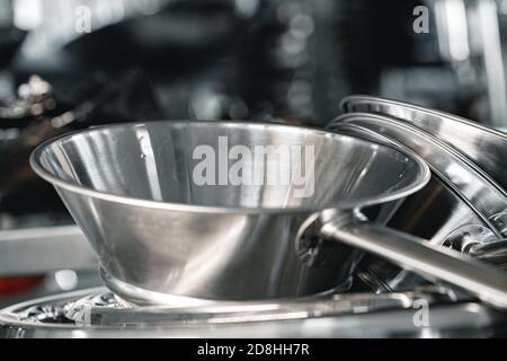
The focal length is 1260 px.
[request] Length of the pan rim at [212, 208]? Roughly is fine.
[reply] 220 mm
